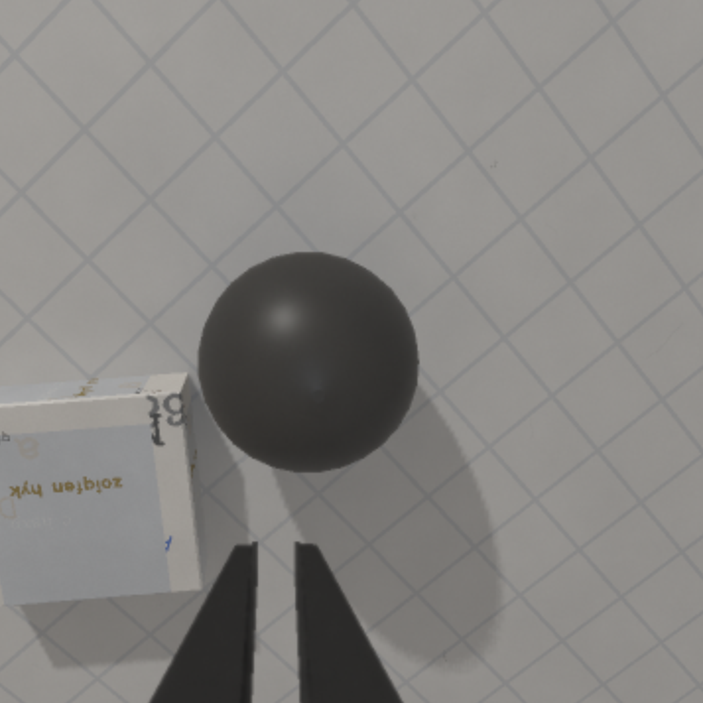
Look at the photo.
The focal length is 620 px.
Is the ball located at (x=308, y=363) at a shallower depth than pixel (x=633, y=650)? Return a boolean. True
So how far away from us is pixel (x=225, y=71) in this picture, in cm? Somewhere near 19.7 cm.
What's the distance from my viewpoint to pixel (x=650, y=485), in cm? I'd estimate 25.8 cm.
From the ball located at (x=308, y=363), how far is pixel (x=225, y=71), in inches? roughly 4.2 in
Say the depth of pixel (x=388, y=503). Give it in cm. Approximately 24.3 cm.
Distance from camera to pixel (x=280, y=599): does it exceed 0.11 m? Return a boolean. True
